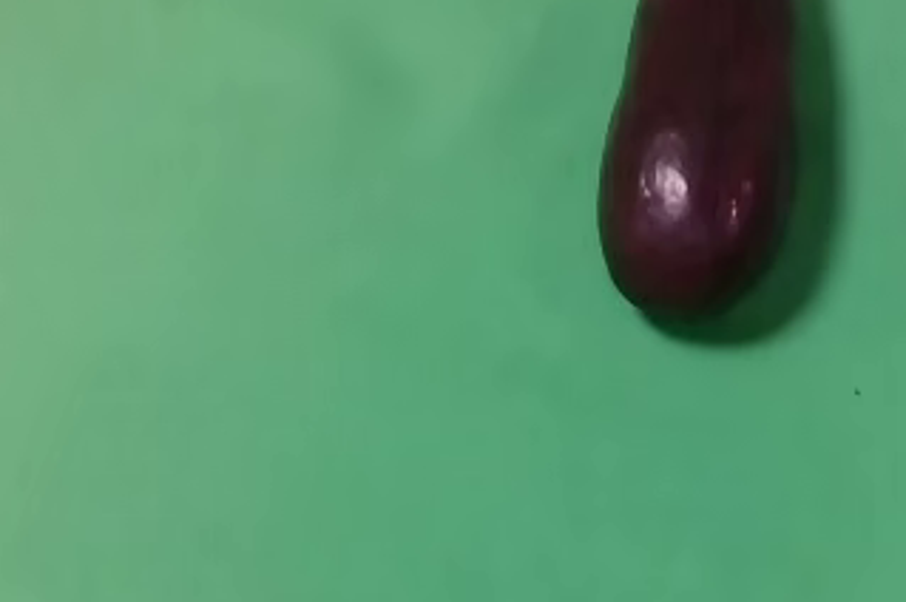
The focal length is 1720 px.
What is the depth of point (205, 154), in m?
0.418
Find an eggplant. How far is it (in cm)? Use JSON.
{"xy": [700, 149], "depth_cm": 37.2}
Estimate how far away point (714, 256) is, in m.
0.371
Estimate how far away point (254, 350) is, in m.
0.393
